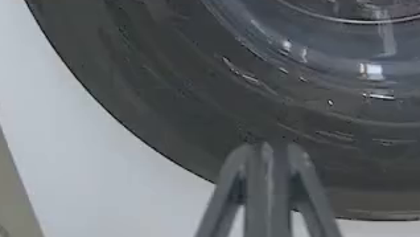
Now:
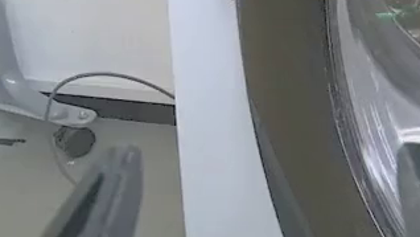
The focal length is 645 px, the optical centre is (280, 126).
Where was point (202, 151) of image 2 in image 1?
[39, 157]
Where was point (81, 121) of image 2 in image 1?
out of view
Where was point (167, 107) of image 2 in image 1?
hidden
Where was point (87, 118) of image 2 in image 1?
out of view
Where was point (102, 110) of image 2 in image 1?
out of view
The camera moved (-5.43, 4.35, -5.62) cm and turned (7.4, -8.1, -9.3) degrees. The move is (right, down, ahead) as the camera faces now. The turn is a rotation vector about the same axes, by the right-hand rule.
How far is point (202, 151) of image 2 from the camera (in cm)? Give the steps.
Match in image 1: (39, 157)
Lens distortion: small
Without the rotation = (39, 157) rotated by (-7.4, 8.1, 9.3) degrees = (128, 207)
Shift in x = 128 − 202 = -74 px
Pixels from centre = 128 − 280 = -152 px
Depth = (focal length × move right − pixels from centre × move ahead) / shift = (645 × (-5.43) − (-152) × (-5.62)) / (-74) = (-3502.35 − 854.24) / (-74) = -4356.59 / (-74) = 58.9 cm
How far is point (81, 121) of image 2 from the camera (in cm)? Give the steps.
Match in image 1: out of view, so can't triangulate
Depth ≈ 113.8 cm
